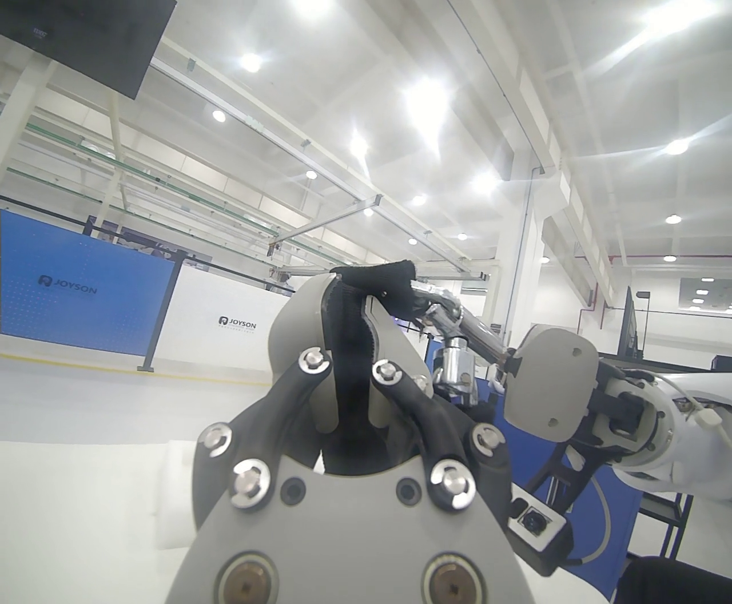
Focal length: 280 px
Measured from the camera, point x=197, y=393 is 2.41 m away.
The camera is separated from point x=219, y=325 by 2.88 m.
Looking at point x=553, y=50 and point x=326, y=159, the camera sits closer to point x=553, y=50.
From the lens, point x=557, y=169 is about 3.80 m away.
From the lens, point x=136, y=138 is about 4.82 m away.
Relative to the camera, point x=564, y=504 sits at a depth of 0.18 m.
